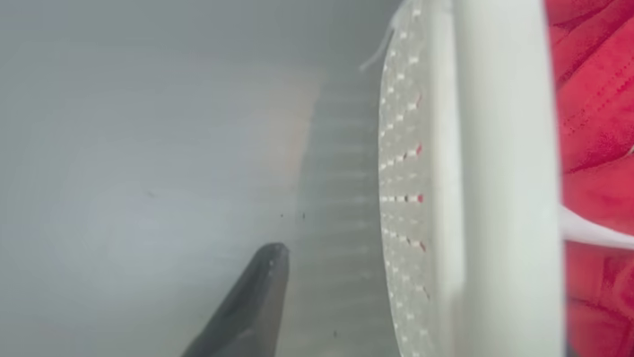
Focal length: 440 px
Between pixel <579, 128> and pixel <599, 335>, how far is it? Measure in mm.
82 millimeters.

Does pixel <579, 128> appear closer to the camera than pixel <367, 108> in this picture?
Yes.

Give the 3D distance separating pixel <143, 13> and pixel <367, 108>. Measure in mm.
122 millimeters.

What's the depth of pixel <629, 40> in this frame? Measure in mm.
149 millimeters.

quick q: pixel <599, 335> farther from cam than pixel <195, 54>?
No.

